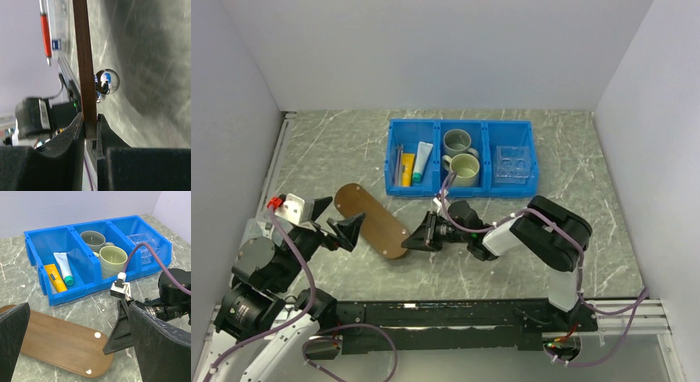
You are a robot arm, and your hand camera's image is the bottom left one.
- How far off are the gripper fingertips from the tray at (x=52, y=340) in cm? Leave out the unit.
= 27.6
